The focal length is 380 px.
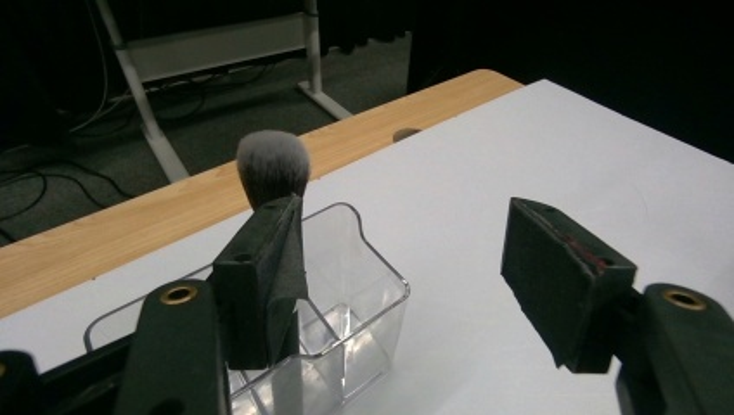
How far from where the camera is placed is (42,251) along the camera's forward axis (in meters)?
0.324

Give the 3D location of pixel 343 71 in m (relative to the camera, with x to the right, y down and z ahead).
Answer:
(-0.134, -0.760, 2.092)

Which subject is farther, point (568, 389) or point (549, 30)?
point (549, 30)

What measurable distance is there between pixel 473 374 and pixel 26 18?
192.2cm

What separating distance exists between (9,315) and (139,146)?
4.922 feet

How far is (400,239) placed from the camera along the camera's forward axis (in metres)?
0.327

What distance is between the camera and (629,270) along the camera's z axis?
67 millimetres

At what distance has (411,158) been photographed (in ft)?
1.336

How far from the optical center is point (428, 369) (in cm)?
24.7

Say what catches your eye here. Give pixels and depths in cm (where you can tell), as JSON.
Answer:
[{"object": "clear plastic organiser box", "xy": [364, 286]}, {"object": "grey-tipped makeup brush", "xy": [272, 163], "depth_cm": 15.1}]

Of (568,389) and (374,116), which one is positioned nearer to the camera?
(568,389)

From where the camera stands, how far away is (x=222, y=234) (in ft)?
1.055

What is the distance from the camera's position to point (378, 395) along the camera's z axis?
0.770 feet

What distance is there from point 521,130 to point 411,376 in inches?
13.01

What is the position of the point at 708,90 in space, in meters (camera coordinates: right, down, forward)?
(0.573, -0.197, 0.627)

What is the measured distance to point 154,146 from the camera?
144.6 cm

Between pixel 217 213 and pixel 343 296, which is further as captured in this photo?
pixel 217 213

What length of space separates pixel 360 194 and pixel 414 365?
0.170 meters
